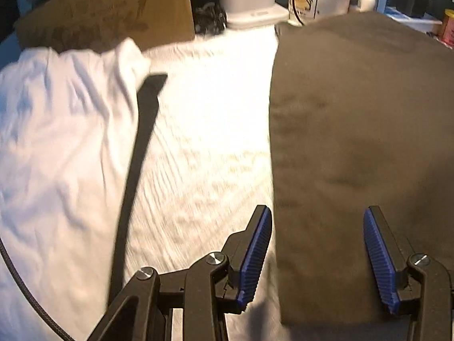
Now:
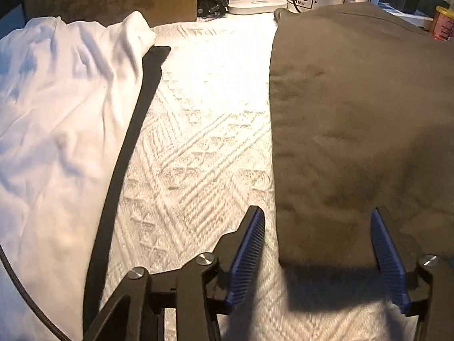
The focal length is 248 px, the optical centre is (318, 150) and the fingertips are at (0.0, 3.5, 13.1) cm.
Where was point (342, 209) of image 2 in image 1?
[345, 267]
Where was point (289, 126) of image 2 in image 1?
[290, 168]
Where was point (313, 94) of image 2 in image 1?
[315, 127]
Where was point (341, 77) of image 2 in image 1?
[345, 104]
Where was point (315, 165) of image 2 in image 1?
[317, 215]
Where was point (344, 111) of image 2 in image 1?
[349, 145]
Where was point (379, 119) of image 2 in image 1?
[385, 152]
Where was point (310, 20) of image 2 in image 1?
[312, 36]
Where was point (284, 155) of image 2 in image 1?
[286, 204]
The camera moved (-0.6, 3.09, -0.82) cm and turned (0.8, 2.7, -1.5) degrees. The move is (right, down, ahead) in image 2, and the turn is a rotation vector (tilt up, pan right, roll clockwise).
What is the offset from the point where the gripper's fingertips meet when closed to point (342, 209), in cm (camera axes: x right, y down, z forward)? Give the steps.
Same point in image 1: (345, 267)
Lens distortion: too large to triangulate
Depth by eye ≈ 12.6 cm
Right of the camera = (x − centre x) × depth / focal length = (342 − 318) × 12.6 / 248 = 1.2 cm
Down from the camera = (y − centre y) × depth / focal length = (209 − 150) × 12.6 / 248 = 3.0 cm
From the fingertips = (right, down, depth) − fingertips = (1.2, 3.0, 12.6) − (0.0, 3.5, 13.1) = (1.2, -0.5, -0.5) cm
Between the fingers? yes
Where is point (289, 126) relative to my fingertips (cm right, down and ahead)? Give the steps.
Same point in image 1: (290, 168)
Lens distortion: small
With the camera's turn undone = (290, 168) rotated by (-0.8, -2.7, 1.5) degrees = (278, 171)
Disparity in y = 171 − 126 = 45 px
Pixels from centre = 171 − 150 = 21 px
Depth = (focal length × move down − pixels from centre × move ahead) / disparity = (248 × 3.09 − 21 × (-0.82)) / 45 = (766.32 − (-17.22)) / 45 = 783.54 / 45 = 17.4 cm
Right of the camera = (x − centre x) × depth / focal length = (289 − 318) × 17.4 / 248 = -2.0 cm
Down from the camera = (y − centre y) × depth / focal length = (126 − 150) × 17.4 / 248 = -1.7 cm
From the fingertips = (right, down, depth) − fingertips = (-2.0, -1.7, 17.4) − (0.0, 3.5, 13.1) = (-2.0, -5.2, 4.3) cm
Between the fingers? no
